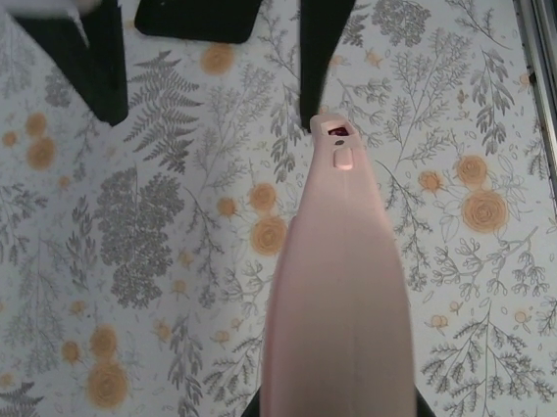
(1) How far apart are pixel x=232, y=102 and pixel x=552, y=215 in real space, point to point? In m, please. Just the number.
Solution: 0.336
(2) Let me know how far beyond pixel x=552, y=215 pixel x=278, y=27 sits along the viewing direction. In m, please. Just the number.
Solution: 0.129
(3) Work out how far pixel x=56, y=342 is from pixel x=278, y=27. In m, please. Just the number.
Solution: 0.411
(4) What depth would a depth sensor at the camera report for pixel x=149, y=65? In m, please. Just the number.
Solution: 0.515
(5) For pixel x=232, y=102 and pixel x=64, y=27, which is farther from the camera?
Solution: pixel x=232, y=102
